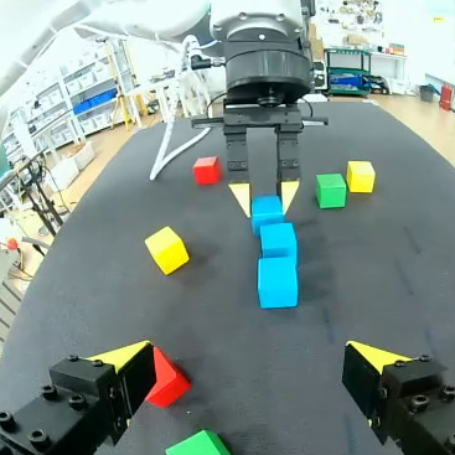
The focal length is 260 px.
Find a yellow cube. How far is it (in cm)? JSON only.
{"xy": [166, 247], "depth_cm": 23.9}
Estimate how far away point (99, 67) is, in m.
2.833
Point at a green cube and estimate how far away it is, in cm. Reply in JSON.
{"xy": [331, 189], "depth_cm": 28.0}
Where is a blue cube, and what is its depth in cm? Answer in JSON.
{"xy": [277, 272], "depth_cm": 20.4}
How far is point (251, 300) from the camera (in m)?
0.223
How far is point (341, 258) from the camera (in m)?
0.244
